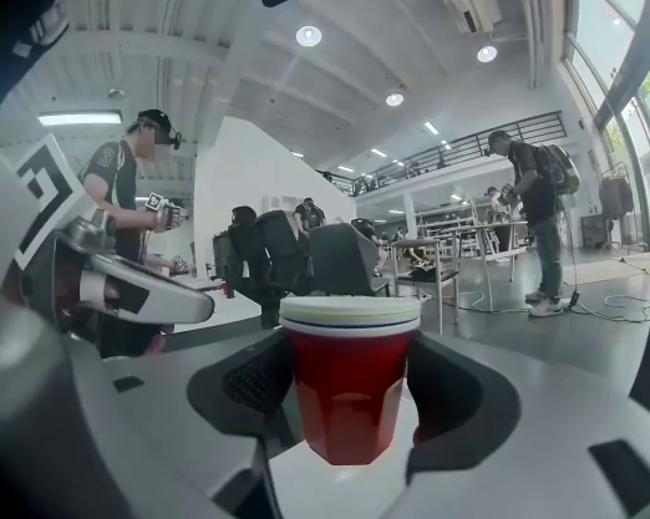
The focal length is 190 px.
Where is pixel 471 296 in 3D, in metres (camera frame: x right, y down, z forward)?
(1.557, 0.446, 1.659)

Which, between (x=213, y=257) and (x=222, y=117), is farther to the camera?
(x=213, y=257)

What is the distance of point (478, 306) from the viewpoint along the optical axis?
1372 mm

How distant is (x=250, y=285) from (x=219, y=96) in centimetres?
201.1

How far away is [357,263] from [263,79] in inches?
259.78

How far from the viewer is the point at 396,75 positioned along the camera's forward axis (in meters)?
3.965

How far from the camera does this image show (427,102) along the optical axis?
437.1 cm

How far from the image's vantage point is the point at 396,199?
6320 millimetres

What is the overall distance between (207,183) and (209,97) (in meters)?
1.225

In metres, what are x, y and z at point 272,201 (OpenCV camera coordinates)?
(-1.104, -1.178, 3.700)

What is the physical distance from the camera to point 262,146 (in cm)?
365.3

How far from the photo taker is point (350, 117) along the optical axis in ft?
19.942

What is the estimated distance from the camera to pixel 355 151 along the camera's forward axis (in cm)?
695.9

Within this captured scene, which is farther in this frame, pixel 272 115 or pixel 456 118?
pixel 272 115

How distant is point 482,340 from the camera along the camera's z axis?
923 millimetres

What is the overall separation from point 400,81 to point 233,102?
18.518 ft

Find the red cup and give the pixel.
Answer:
(349, 382)

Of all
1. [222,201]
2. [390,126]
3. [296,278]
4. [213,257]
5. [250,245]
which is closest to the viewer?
[296,278]
